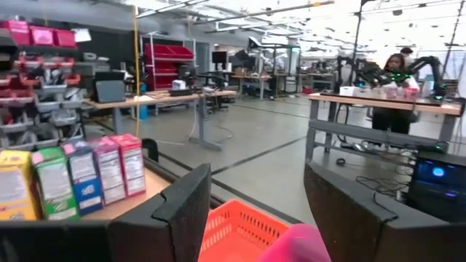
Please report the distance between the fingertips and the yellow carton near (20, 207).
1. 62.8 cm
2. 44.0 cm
2

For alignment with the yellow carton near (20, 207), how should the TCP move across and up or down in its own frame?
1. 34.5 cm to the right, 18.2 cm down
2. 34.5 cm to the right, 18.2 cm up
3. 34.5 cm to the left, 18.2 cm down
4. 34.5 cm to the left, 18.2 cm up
3

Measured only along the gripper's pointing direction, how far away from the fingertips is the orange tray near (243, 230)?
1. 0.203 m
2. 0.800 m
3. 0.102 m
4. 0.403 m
1

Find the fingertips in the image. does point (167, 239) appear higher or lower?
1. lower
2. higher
1

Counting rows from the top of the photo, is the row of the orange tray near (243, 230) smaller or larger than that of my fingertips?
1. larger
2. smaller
1

